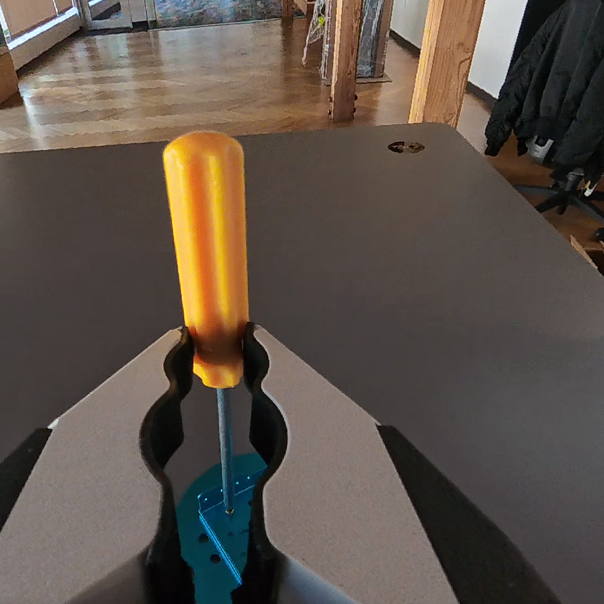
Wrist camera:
Prompt: At what distance from the camera does point (46, 204) appear (metres)? Number only.
Response: 0.452

Prompt: Depth-wise, how much farther is point (432, 203) than point (71, 484) (metres)? Number only.
Response: 0.373

Prompt: Give me the range from the camera to point (450, 47). In metres, please. Number only.
Response: 2.367

Prompt: Which sits closer to the camera, point (387, 100) or point (306, 397), in this frame?
Response: point (306, 397)

Prompt: Give me the direct distance from point (71, 484) to point (427, 106). In metres, please. Number only.
Response: 2.628

Prompt: Camera-to-point (427, 106) range (metres)? Number only.
Response: 2.485

Prompt: Now find how far point (46, 204) is from point (306, 397). In metres, please. Number only.
Response: 0.444

